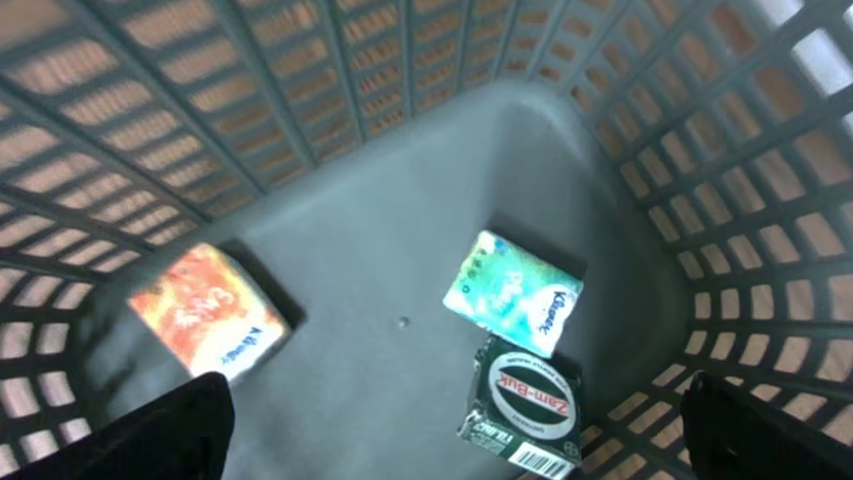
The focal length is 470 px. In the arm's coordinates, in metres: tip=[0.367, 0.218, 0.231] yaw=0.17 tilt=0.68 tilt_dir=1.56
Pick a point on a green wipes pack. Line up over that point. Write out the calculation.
Green wipes pack: pixel (512, 292)
Spot straight below the gripper: (405, 358)
Offset right in the image ≈ 0.062 m
Offset up in the image ≈ 0.041 m
Image right, in the arm's axes = (cos(yaw), sin(yaw)) = (cos(0.17), sin(0.17)) = (0.986, 0.169)
Image up, in the arm's axes = (-sin(yaw), cos(yaw)) = (-0.169, 0.986)
Move = offset right · image right + offset up · image up = 0.062 · (0.986, 0.169) + 0.041 · (-0.169, 0.986) = (0.054, 0.051) m
Target = tip + move = (0.367, 0.218) + (0.054, 0.051) = (0.421, 0.269) m
Length of the move = √(0.054² + 0.051²) = 0.074 m
Lined up before moving (within 0.02 m)? 0.074 ≥ 0.02, so no
